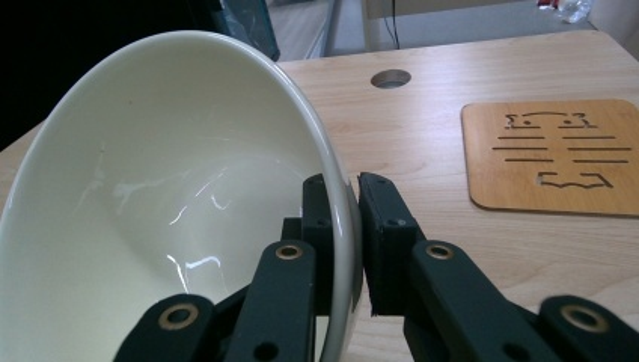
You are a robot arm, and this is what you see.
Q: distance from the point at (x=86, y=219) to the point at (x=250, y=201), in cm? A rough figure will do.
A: approximately 8 cm
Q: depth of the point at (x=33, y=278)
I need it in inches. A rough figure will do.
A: approximately 6 in
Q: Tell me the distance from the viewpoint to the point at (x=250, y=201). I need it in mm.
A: approximately 165 mm
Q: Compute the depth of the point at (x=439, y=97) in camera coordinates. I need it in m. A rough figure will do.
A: approximately 0.36 m
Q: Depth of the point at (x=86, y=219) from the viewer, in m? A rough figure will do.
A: approximately 0.16 m
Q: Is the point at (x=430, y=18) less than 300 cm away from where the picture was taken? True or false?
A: true
